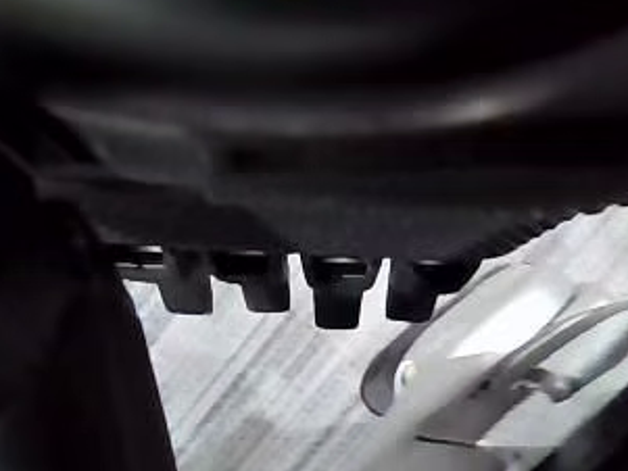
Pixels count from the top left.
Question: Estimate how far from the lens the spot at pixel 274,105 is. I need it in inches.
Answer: 2.0 inches

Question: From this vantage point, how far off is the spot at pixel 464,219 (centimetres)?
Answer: 6.6 centimetres

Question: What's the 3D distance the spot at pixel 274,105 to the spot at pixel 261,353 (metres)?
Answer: 0.637 metres

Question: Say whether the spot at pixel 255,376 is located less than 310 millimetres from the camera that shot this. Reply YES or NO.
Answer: NO

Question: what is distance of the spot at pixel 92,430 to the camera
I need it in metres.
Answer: 0.053 metres

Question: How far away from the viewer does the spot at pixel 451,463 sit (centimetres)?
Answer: 14.4 centimetres

